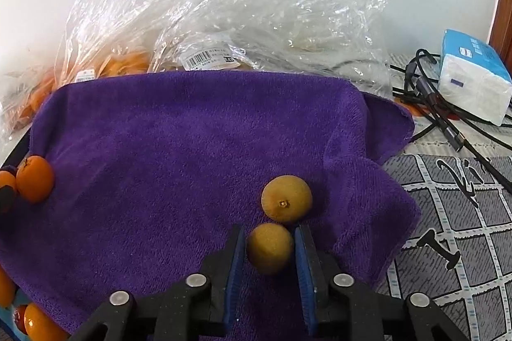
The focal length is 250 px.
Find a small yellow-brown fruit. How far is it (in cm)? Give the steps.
Pixel: (269, 247)
Opposite edges: (270, 222), (270, 274)
Size in the image = 274 - 222 = 52 px
Real size: about 2.5 cm
Depth = focal length * real size / size in the image = 250 * 2.5 / 52 = 12.0 cm
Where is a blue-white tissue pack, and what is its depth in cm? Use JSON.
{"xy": [473, 75], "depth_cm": 18.3}
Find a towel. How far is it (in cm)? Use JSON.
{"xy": [182, 155], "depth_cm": 18.3}
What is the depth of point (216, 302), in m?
0.067
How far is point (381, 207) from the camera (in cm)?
10.4
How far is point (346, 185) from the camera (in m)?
0.124
